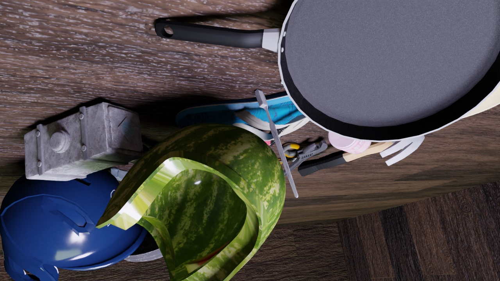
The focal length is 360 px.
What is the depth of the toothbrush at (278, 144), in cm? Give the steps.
Opposite edges: (258, 89), (296, 197)
True size across the view: about 16.5 cm
Size in the image = sqrt((296 - 258)^2 + (197 - 89)^2) = 114 px
Distance from the camera = focal length * true size / size in the image = 360 * 16.5 / 114 = 52.1 cm
